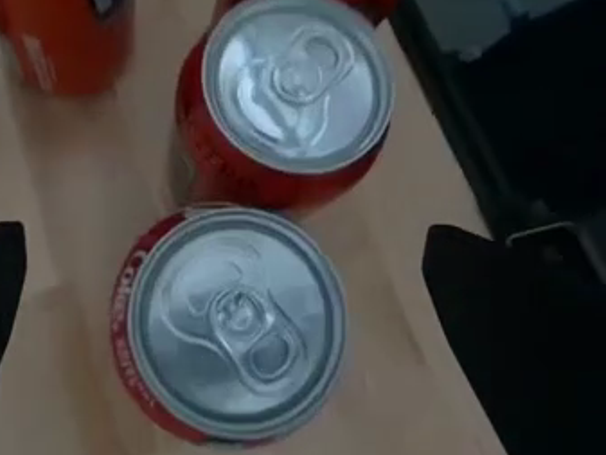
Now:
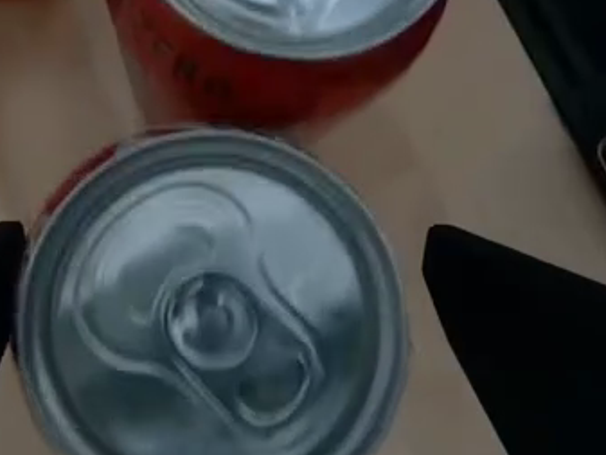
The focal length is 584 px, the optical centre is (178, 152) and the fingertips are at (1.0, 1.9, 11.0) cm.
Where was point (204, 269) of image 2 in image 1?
[236, 287]
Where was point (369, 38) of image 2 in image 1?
[336, 163]
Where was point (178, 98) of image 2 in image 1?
[217, 185]
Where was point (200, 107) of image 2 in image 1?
[231, 192]
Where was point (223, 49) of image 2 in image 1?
[252, 163]
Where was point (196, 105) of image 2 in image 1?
[228, 191]
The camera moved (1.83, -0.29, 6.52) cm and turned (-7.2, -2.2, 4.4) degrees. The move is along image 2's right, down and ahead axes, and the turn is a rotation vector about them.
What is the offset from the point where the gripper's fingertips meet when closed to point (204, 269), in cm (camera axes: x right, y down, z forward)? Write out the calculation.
In image 1: (236, 287)
Lens distortion: small
Corrected for the turn = (236, 287) rotated by (7.2, 2.2, -4.4) degrees = (265, 206)
Disparity in y = 206 - 269 = -63 px
Pixels from centre = 206 - 152 = 54 px
Depth = (focal length * move down - pixels from centre * move ahead) / disparity = (584 * (-0.29) - 54 * 6.52) / (-63) = (-169.36 - 352.08) / (-63) = -521.44 / (-63) = 8.3 cm
Right of the camera = (x - centre x) * depth / focal length = (204 - 178) * 8.3 / 584 = 0.4 cm
Down from the camera = (y - centre y) * depth / focal length = (269 - 152) * 8.3 / 584 = 1.7 cm
From the fingertips = (right, down, depth) - fingertips = (0.4, 1.7, 8.3) - (1.0, 1.9, 11.0) = (-0.6, -0.2, -2.7) cm
Between the fingers? maybe
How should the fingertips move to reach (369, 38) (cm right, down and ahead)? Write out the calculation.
In image 1: (336, 163)
Lens distortion: small
Corrected for the turn = (336, 163) rotated by (7.2, 2.2, -4.4) degrees = (359, 76)
Disparity in y = 76 - 38 = 38 px
Pixels from centre = 76 - 152 = -76 px
Depth = (focal length * move down - pixels from centre * move ahead) / disparity = (584 * (-0.29) - (-76) * 6.52) / 38 = (-169.36 - (-495.52)) / 38 = 326.16 / 38 = 8.6 cm
Right of the camera = (x - centre x) * depth / focal length = (369 - 178) * 8.6 / 584 = 2.8 cm
Down from the camera = (y - centre y) * depth / focal length = (38 - 152) * 8.6 / 584 = -1.7 cm
From the fingertips = (right, down, depth) - fingertips = (2.8, -1.7, 8.6) - (1.0, 1.9, 11.0) = (1.8, -3.6, -2.4) cm
Between the fingers? no
